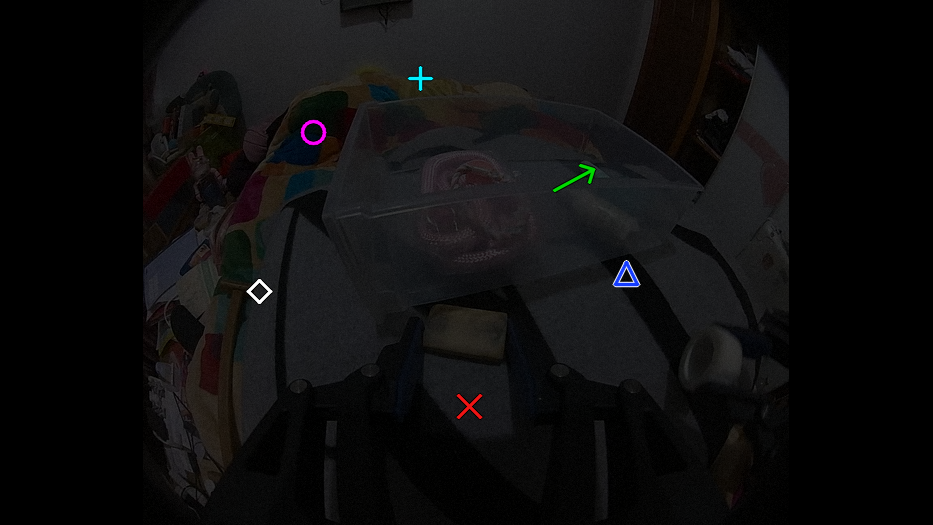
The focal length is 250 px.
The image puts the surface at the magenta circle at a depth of 17.1 inches.
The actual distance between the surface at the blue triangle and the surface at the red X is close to 5.6 inches.
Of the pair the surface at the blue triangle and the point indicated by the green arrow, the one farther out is the point indicated by the green arrow.
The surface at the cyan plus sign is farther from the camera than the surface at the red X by 20.4 inches.
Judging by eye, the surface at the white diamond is 5.1 inches from the camera.
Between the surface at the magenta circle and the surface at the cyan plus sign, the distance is 15.5 inches.
